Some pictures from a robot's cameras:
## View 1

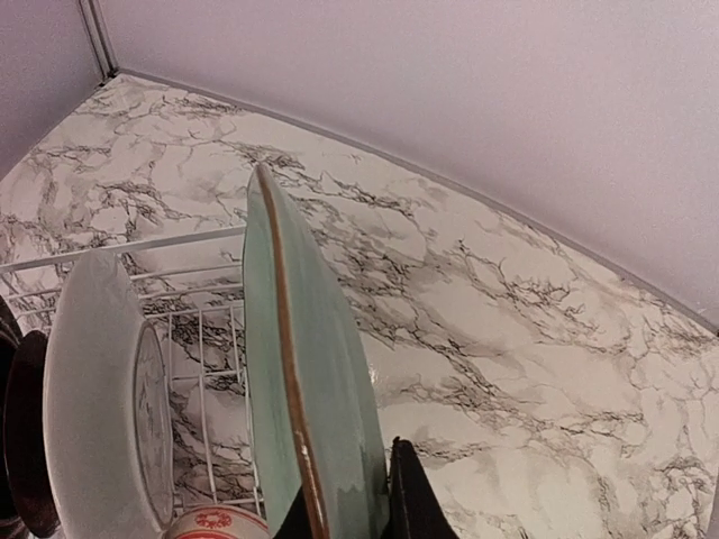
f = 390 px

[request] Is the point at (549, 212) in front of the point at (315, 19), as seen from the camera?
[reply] no
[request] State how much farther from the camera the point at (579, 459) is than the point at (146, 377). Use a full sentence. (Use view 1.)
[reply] The point at (579, 459) sits deeper in the scene than the point at (146, 377), by 10.8 cm.
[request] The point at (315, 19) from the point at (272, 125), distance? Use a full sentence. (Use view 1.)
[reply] Measured point to point, the point at (315, 19) and the point at (272, 125) are 16.2 cm apart.
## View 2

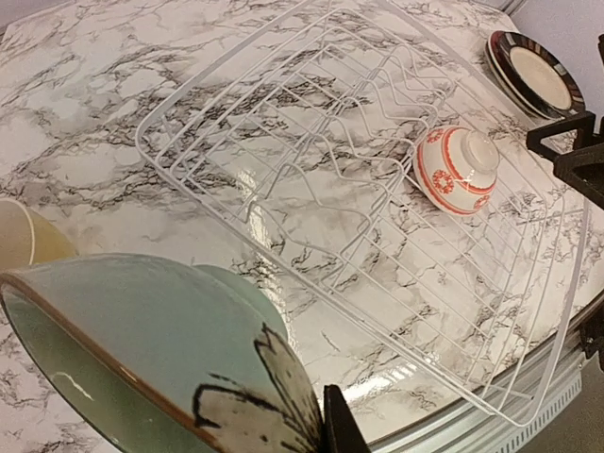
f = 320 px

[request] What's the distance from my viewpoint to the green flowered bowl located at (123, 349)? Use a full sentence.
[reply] The camera depth at the green flowered bowl located at (123, 349) is 4.5 cm.
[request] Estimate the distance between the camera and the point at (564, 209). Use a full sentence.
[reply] Along the camera's viewing axis, the point at (564, 209) is 43.5 cm out.
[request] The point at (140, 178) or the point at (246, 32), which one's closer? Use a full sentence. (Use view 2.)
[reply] Looking at the point at (246, 32) and the point at (140, 178), what sits nearer the lens is the point at (140, 178).
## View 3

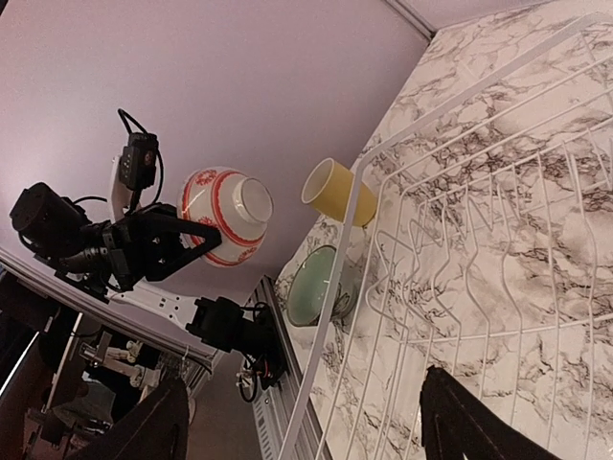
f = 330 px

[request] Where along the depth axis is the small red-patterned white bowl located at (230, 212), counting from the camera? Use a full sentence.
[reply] Relative to the camera, the small red-patterned white bowl located at (230, 212) sits at a depth of 30.8 cm.
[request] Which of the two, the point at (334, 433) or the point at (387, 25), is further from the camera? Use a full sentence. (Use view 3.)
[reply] Between the point at (334, 433) and the point at (387, 25), the greater distance from the camera belongs to the point at (387, 25).
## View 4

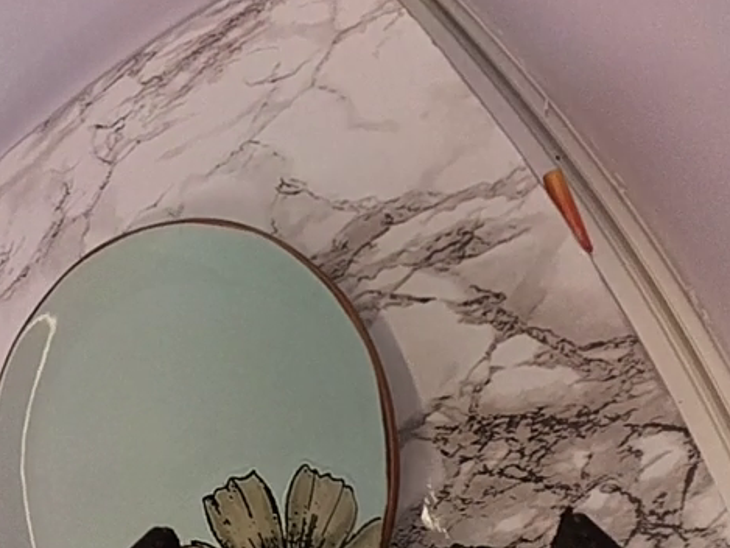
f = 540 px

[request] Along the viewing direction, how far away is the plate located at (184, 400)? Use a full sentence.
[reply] The plate located at (184, 400) sits 20.6 cm from the camera.
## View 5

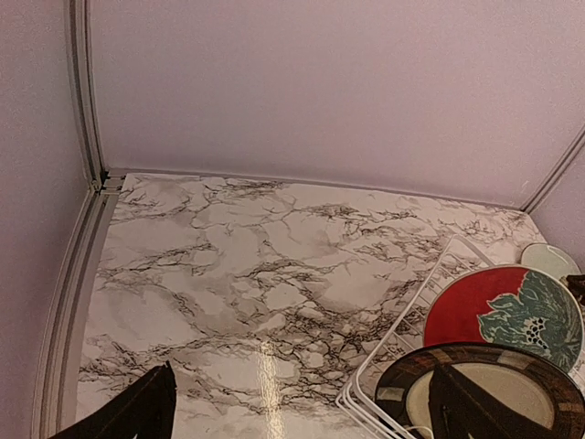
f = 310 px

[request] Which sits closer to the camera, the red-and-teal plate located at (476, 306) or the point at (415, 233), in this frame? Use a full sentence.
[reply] Checking the red-and-teal plate located at (476, 306) against the point at (415, 233), the one with less depth is the red-and-teal plate located at (476, 306).
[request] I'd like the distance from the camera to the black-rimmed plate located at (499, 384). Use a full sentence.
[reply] The black-rimmed plate located at (499, 384) appears at a camera distance of 20.4 cm.
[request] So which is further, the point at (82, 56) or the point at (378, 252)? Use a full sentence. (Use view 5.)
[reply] Between the point at (378, 252) and the point at (82, 56), the one that lies farther from the camera is the point at (378, 252).
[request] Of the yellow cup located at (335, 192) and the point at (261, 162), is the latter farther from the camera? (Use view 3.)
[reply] yes
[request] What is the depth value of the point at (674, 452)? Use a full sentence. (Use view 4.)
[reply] The point at (674, 452) has a depth from the camera of 15.0 cm.
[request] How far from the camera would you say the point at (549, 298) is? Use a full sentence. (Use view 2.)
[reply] The distance between the camera and the point at (549, 298) comes out to 37.7 cm.
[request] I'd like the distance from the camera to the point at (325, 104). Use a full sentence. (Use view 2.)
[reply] The distance from the camera to the point at (325, 104) is 36.5 cm.
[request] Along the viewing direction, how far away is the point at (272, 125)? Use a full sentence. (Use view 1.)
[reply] Measured from the camera, the point at (272, 125) is 49.7 cm away.
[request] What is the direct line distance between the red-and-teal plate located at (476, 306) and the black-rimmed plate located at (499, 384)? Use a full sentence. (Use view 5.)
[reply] The vector from the red-and-teal plate located at (476, 306) to the black-rimmed plate located at (499, 384) has a length of 13.6 cm.
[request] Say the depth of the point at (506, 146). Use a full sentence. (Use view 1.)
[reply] The picture puts the point at (506, 146) at a depth of 40.5 cm.
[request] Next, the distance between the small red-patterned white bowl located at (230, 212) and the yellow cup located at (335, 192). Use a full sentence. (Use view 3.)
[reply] Measured in 3D, the distance from the small red-patterned white bowl located at (230, 212) to the yellow cup located at (335, 192) is 20.6 cm.
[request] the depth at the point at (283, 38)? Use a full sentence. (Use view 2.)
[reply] Along the camera's viewing axis, the point at (283, 38) is 38.1 cm out.
